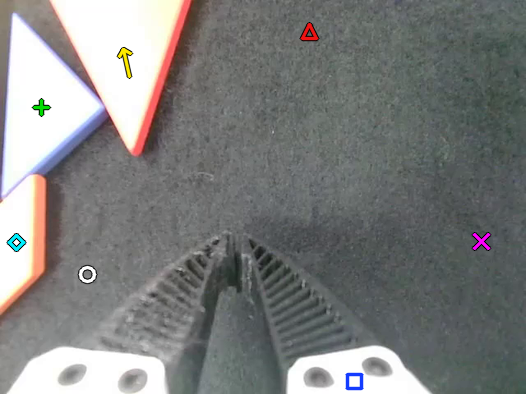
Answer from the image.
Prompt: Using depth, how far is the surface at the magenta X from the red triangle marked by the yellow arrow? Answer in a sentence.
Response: The distance from the surface at the magenta X to the red triangle marked by the yellow arrow is 14.7 cm.

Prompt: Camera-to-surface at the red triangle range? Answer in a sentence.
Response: The surface at the red triangle appears at a camera distance of 14.1 cm.

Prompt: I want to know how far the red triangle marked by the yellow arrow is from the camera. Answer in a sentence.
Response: From the lens, the red triangle marked by the yellow arrow is about 13.5 cm away.

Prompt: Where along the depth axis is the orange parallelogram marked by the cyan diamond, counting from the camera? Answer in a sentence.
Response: From the viewpoint of this photo, the orange parallelogram marked by the cyan diamond is 12.8 cm away.

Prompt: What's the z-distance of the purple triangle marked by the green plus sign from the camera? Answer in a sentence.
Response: The purple triangle marked by the green plus sign sits 13.1 cm from the camera.

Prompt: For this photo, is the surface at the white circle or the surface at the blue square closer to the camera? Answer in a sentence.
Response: Comparing how far the surface at the white circle and the surface at the blue square are from the camera, the nearer is the surface at the blue square.

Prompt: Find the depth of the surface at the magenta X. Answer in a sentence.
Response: From the lens, the surface at the magenta X is about 13.6 cm away.

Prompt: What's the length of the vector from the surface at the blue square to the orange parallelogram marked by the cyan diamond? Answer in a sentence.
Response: Measured in 3D, the distance from the surface at the blue square to the orange parallelogram marked by the cyan diamond is 11.6 cm.

